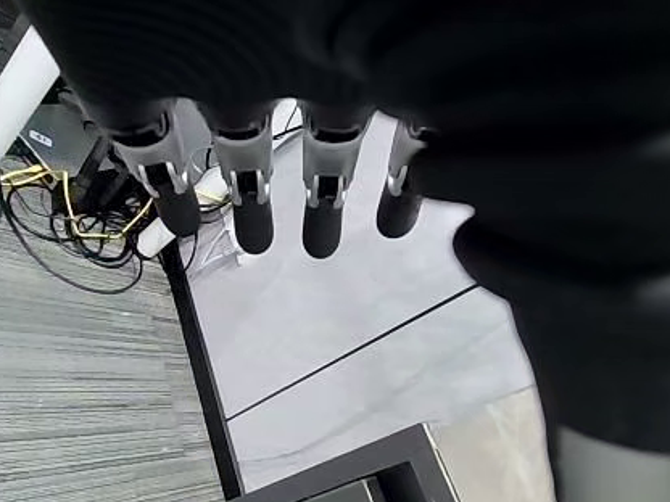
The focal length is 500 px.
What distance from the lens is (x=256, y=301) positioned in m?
0.897

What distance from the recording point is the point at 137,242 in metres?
0.973

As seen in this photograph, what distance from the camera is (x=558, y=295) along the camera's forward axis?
0.214ft

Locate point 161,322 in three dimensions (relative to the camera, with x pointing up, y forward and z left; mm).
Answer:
(-143, 964, 343)

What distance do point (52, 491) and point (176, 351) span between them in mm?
352

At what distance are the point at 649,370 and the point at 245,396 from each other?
86.2cm

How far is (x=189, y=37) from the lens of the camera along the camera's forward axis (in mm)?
74

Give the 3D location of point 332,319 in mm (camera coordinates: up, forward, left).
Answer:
(-113, 811, 4)

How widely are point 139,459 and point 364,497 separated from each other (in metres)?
0.632

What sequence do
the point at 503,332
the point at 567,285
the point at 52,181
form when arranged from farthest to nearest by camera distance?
the point at 52,181, the point at 503,332, the point at 567,285

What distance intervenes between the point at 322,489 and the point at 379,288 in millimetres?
509

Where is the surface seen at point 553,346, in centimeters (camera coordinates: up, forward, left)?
(-1.4, 7.1, -3.0)

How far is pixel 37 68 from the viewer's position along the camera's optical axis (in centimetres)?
62.9

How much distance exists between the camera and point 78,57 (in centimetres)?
7.9

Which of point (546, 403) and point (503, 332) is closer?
point (546, 403)

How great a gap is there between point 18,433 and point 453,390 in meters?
0.607

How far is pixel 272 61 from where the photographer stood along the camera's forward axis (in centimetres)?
7.9

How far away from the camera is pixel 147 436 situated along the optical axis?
31.46 inches

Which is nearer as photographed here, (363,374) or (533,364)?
(533,364)

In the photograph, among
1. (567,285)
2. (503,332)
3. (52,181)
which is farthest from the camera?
(52,181)

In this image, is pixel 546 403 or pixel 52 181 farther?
pixel 52 181

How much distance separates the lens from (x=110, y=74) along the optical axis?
8.2cm

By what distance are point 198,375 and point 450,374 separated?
1.591ft
